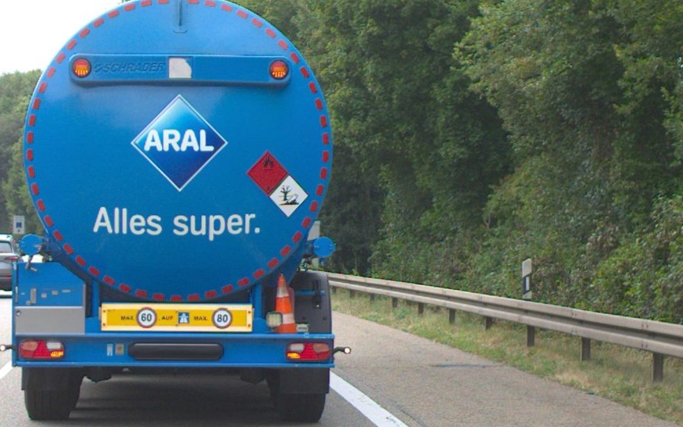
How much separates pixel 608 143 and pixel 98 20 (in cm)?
2579

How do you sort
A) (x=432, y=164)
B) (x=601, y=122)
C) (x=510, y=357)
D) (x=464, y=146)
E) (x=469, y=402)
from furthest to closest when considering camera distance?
(x=432, y=164), (x=464, y=146), (x=601, y=122), (x=510, y=357), (x=469, y=402)

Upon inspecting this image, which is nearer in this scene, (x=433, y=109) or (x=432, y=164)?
(x=433, y=109)

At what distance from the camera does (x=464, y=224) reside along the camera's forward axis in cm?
6187

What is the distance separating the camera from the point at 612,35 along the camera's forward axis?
1616 inches

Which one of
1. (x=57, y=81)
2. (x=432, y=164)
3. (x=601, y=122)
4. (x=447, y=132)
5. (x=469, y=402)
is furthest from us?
(x=432, y=164)

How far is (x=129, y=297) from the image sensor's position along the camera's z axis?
59.4 ft

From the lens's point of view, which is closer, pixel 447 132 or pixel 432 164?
pixel 447 132

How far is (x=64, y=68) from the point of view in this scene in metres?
17.6

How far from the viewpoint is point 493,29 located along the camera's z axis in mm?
48143

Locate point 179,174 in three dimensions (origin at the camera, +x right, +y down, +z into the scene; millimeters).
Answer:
(-1181, -283, 17401)

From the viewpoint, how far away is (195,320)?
17243 millimetres

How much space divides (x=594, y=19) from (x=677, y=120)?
230cm

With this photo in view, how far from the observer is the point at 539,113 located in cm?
4777

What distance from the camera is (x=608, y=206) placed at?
42239 mm

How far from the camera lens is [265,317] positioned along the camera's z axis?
17.3 meters

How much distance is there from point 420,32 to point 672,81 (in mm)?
16387

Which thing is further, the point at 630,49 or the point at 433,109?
the point at 433,109

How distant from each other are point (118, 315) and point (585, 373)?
10.5 meters

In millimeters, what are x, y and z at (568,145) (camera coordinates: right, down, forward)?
(4389, -1312, 46425)

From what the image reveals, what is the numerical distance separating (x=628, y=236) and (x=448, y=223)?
24.4 meters

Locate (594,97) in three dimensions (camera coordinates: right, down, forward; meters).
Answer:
(4.43, -2.02, 42.12)

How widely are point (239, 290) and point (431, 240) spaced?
1894 inches
